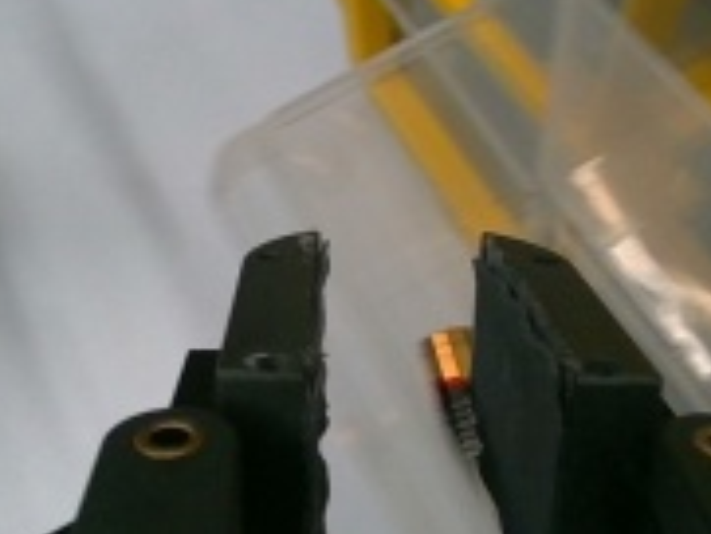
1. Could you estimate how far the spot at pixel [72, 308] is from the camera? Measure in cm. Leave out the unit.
35.9
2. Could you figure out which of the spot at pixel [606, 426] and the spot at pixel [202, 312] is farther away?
spot at pixel [202, 312]
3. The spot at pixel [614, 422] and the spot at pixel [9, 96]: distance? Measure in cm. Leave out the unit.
40.4
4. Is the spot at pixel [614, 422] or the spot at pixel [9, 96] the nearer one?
spot at pixel [614, 422]
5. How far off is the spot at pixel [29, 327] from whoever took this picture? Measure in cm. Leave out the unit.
35.7
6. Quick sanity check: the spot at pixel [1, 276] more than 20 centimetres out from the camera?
yes
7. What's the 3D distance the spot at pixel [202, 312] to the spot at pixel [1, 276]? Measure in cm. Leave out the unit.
9.4
